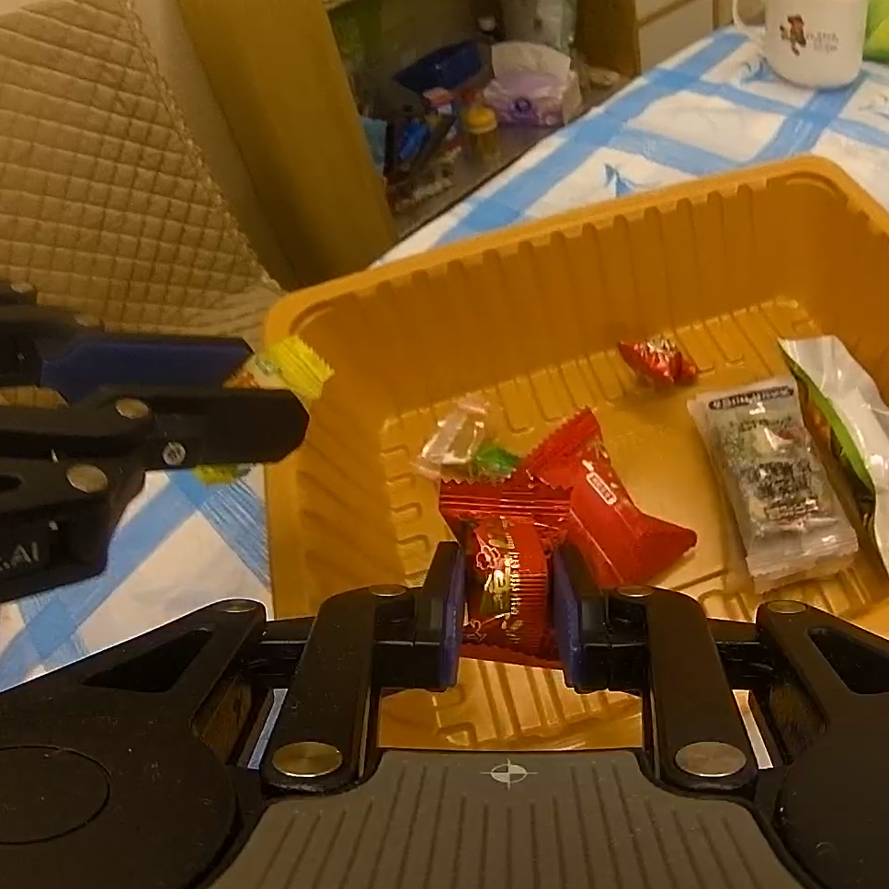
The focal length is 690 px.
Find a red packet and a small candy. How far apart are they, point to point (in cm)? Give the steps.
Red packet: pixel (629, 546), depth ≈ 22.7 cm
Small candy: pixel (655, 359), depth ≈ 28.2 cm
Offset in the image plane ≈ 6.9 cm
Depth offset = 28.2 - 22.7 = 5.5 cm
Total distance = sqrt(offset in the image plane^2 + depth offset^2) = sqrt(6.9^2 + 5.5^2) = 8.8 cm
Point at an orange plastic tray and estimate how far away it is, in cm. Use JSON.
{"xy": [741, 259], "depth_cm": 30.6}
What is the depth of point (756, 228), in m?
0.298
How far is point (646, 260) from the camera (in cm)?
29.8
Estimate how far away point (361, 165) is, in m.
0.815
